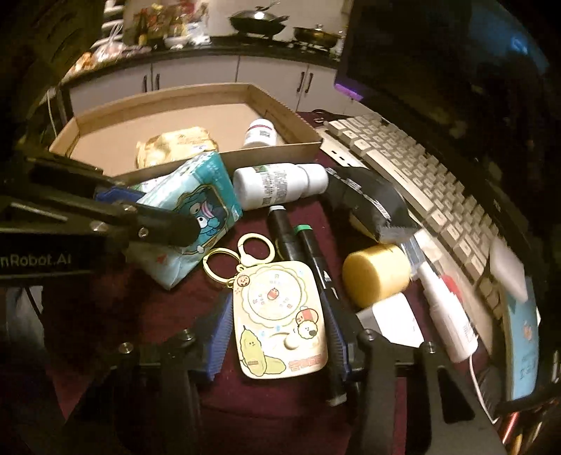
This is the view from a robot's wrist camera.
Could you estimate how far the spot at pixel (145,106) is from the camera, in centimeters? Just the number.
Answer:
23.6
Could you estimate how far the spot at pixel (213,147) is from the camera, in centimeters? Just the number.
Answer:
17.1
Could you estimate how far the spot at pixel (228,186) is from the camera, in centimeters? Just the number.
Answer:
12.7
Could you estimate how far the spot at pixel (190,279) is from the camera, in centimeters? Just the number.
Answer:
13.2
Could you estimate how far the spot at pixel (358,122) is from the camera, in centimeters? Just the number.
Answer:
27.9
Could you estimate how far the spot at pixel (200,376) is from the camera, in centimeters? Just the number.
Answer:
6.3
